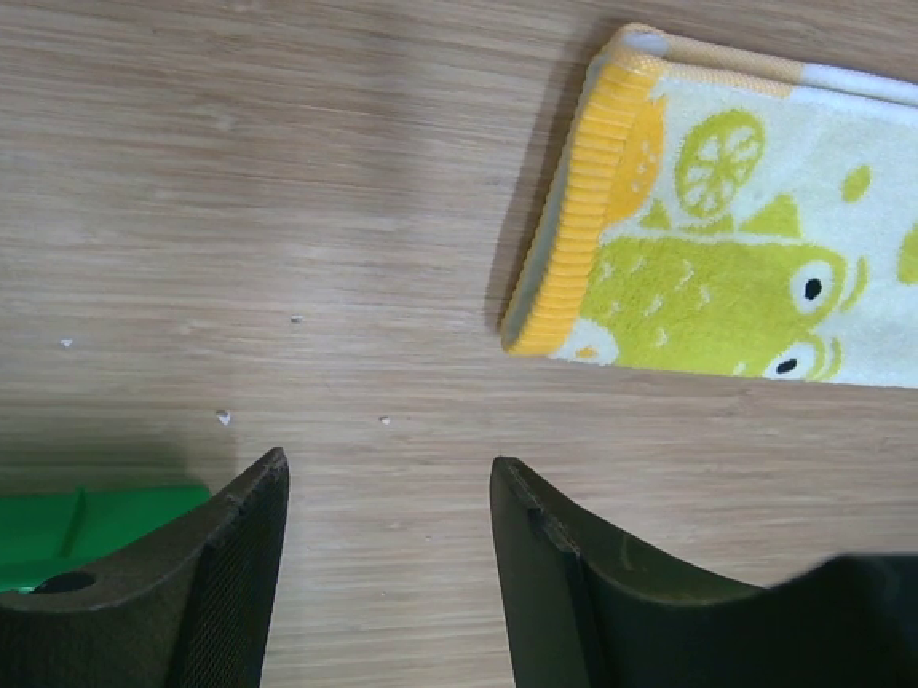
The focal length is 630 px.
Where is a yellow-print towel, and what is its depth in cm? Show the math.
Position in the image: (728, 232)
Edge pixels: (708, 373), (741, 52)
Size in pixels = √((741 − 708)² + (373 − 52)²) = 323 px
Physical size ≈ 12.0 cm
Distance = focal length × physical size ÷ size in pixels = 630 × 12.0 ÷ 323 = 23.4 cm
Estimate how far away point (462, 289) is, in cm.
24.2
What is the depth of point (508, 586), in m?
0.123
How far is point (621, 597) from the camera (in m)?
0.064
